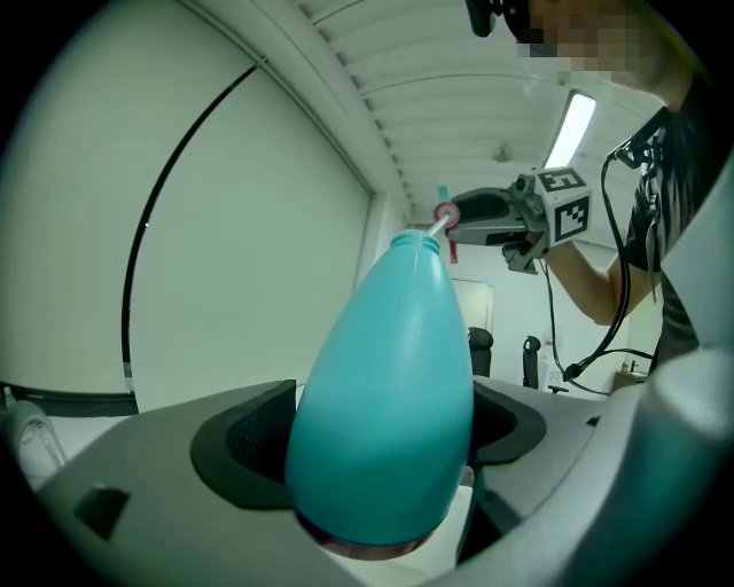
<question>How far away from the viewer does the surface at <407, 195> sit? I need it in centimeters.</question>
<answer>About 238.7cm.</answer>
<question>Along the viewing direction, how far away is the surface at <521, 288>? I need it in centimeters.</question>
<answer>About 198.1cm.</answer>
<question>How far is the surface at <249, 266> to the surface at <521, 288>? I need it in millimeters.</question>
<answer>About 2991mm.</answer>
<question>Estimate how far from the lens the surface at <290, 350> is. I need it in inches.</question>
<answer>About 47.8in.</answer>
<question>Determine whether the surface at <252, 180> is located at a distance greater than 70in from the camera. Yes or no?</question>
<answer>No.</answer>
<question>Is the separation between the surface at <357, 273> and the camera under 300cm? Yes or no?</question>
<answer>Yes.</answer>
